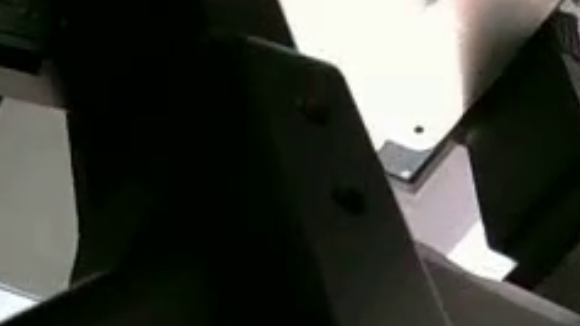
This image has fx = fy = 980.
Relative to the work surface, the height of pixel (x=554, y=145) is 3 centimetres.
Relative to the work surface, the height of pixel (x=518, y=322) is 7 centimetres.
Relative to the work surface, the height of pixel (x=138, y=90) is 5 centimetres.
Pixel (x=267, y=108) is 7 centimetres above the work surface.
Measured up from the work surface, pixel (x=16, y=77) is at 5 centimetres.
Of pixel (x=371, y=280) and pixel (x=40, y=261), pixel (x=371, y=280) is higher.
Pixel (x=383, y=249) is 8 centimetres above the work surface.
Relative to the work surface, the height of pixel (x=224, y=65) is 6 centimetres.
